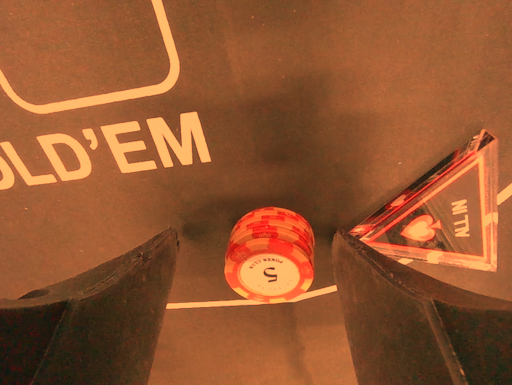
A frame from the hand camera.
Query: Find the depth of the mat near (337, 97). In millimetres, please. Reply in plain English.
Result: Roughly 115 millimeters from the viewpoint.
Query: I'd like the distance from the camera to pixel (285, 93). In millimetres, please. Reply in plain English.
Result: The camera is 115 millimeters from pixel (285, 93).
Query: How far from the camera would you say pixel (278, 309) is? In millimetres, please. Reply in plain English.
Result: It's roughly 186 millimeters from the lens.
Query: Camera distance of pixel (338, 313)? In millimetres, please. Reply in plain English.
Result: Looks like 184 millimeters.
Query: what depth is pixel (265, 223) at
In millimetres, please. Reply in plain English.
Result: It's about 136 millimeters away.
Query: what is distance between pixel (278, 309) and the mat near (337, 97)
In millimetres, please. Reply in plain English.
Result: ~127 millimeters
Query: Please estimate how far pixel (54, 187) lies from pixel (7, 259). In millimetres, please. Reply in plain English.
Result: Just about 71 millimeters.
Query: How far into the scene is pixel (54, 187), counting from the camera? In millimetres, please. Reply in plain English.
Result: Roughly 147 millimeters from the viewpoint.
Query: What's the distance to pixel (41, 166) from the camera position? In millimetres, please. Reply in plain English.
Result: Close to 141 millimeters.
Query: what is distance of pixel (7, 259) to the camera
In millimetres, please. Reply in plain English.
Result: Its depth is about 179 millimeters.
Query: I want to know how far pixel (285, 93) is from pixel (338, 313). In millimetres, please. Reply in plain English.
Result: My estimate is 134 millimeters.
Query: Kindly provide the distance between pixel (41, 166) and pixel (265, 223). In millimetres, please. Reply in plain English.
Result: Just about 105 millimeters.
